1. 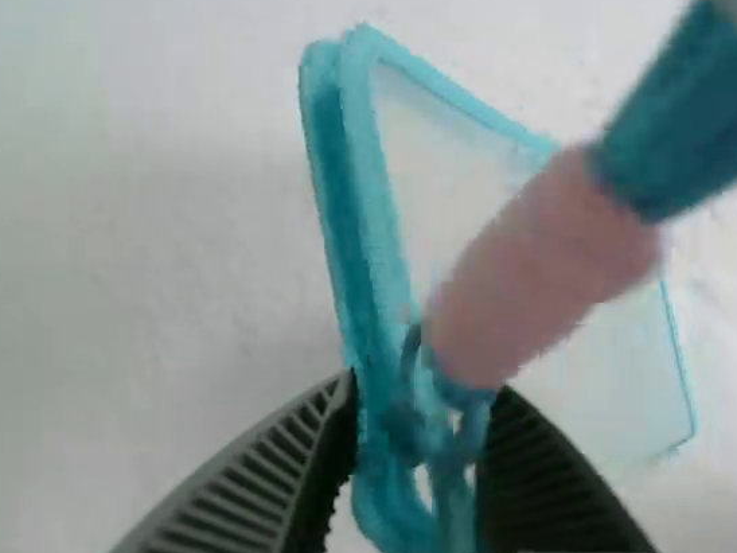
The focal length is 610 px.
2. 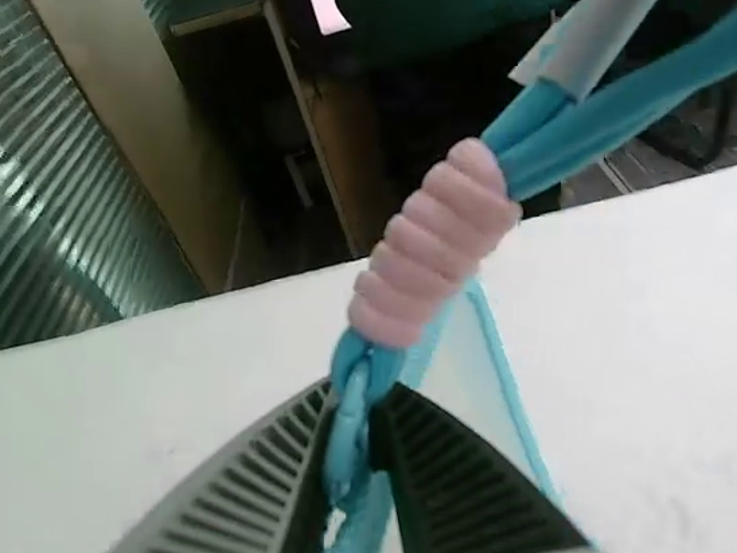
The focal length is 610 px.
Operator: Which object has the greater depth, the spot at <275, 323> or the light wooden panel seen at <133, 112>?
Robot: The light wooden panel seen at <133, 112> is farther.
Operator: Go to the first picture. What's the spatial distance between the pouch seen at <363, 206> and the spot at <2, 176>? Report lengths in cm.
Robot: They're about 26.5 cm apart.
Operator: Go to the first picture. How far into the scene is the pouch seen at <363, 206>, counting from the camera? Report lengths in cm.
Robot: Roughly 13.8 cm from the viewpoint.
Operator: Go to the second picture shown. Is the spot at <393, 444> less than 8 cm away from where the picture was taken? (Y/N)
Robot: N
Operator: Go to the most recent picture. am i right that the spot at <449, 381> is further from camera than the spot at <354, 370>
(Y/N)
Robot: Y
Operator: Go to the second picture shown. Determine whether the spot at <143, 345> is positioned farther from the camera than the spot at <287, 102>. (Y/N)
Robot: N
